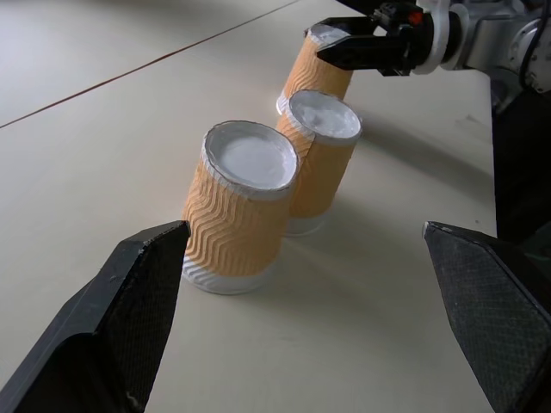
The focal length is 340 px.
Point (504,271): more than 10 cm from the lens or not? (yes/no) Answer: No.
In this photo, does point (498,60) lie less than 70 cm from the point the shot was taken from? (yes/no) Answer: Yes.
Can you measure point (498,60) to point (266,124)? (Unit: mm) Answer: About 227 mm.
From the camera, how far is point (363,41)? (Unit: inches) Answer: About 11.5 in.
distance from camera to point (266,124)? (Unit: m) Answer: About 0.340 m.
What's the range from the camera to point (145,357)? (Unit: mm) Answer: About 70 mm.
